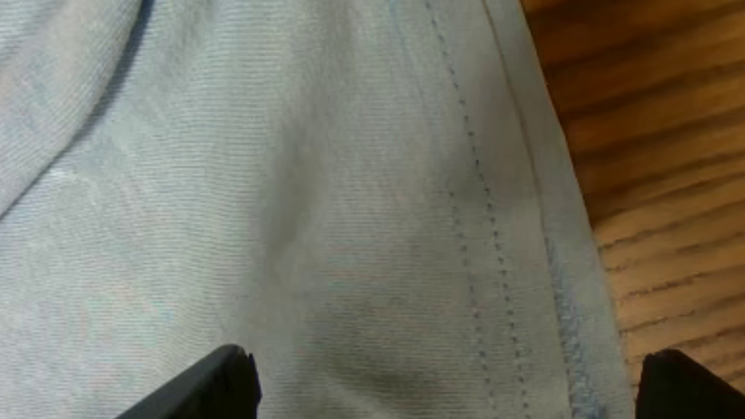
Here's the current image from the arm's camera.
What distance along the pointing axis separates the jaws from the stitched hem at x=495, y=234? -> It's 3 centimetres.
